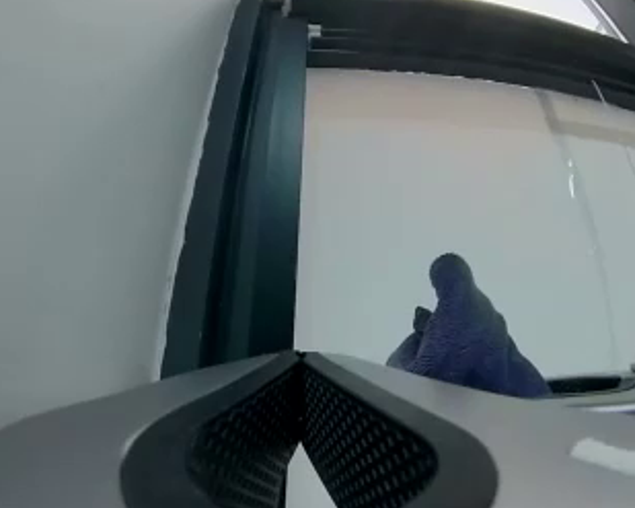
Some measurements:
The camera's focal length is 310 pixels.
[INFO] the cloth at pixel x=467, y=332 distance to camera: 12 centimeters.
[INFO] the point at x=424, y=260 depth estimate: 34 centimeters.
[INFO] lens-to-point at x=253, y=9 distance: 32 centimeters.
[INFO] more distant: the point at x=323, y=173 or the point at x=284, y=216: The point at x=323, y=173.
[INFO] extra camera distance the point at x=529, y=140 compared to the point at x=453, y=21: 6 centimeters.
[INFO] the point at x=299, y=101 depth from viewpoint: 29 centimeters.
